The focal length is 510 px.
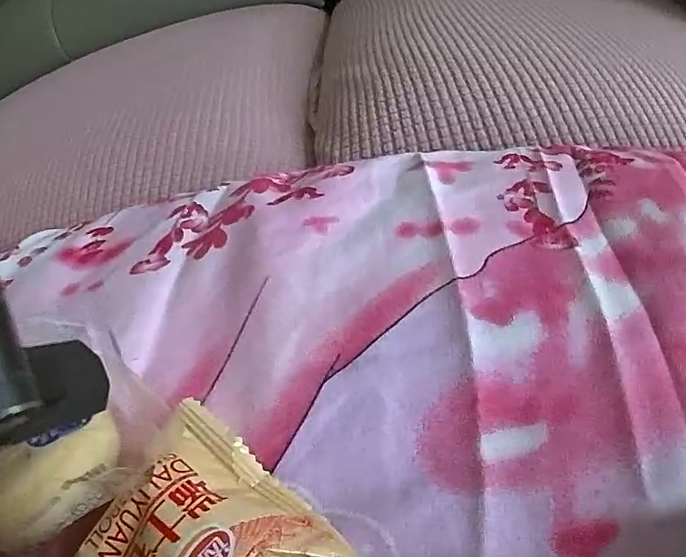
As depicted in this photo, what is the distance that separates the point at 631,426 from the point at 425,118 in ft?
0.719

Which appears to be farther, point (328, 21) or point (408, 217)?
point (328, 21)

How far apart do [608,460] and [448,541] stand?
49mm

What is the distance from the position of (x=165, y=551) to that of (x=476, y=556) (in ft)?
0.242

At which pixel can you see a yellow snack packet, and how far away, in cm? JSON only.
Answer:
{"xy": [198, 552], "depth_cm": 9.3}

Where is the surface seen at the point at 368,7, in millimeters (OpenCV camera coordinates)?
(35, -335, 555)

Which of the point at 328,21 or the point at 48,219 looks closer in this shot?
the point at 48,219

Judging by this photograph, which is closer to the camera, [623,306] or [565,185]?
[623,306]

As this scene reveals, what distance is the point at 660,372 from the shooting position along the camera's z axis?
5.18 inches

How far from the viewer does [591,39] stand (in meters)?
0.331

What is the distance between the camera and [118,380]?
0.158 metres

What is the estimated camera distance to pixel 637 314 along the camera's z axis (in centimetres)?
14.8

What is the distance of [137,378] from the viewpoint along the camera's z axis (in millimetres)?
163

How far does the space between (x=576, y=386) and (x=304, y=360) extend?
8.3 centimetres

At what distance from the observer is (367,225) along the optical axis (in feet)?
0.657

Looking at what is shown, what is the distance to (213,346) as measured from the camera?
169 millimetres

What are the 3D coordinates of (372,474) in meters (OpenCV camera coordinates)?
(0.008, 0.051, 0.126)

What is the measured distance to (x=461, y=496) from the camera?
11.7 cm

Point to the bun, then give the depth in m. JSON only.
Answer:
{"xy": [32, 494], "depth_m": 0.103}
